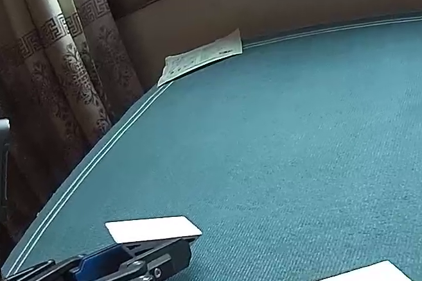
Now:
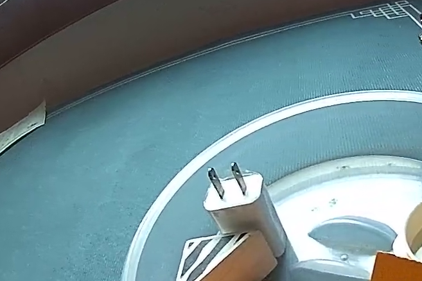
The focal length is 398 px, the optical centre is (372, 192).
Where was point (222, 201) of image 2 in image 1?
out of view
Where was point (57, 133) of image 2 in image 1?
[267, 65]
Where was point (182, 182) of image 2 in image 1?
out of view
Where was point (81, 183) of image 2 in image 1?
[332, 125]
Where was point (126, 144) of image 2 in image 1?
[388, 93]
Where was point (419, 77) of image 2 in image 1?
out of view
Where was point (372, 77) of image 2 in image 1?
out of view
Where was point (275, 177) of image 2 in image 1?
out of view
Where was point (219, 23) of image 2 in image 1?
out of view
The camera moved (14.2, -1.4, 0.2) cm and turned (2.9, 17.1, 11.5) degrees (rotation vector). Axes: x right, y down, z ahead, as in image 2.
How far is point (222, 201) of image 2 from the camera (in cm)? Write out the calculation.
Same point in image 1: out of view, so can't triangulate
Estimated depth ≈ 18.5 cm
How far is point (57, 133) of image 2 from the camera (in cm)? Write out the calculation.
Same point in image 1: (267, 65)
Lens distortion: too large to triangulate
Estimated depth ≈ 42.1 cm
